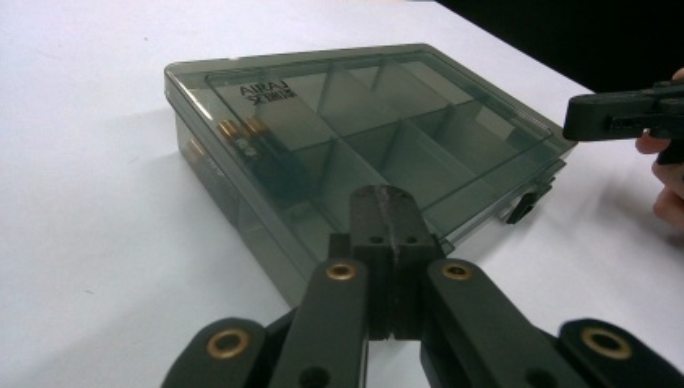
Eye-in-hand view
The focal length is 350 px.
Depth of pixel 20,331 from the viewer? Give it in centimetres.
In camera coordinates, pixel 20,331 has a depth of 11.2 centimetres.
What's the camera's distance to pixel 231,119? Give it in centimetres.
Along the camera's viewing axis, pixel 231,119 is 14.8 centimetres out.
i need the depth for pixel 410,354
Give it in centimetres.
In this image, the depth of pixel 410,354 is roughly 14.2 centimetres.
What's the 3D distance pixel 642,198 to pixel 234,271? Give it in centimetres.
Pixel 234,271 lies at a distance from pixel 642,198 of about 33.0 centimetres.
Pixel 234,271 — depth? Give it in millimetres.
From the lens, pixel 234,271 is about 146 millimetres away.
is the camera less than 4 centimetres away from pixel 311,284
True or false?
False
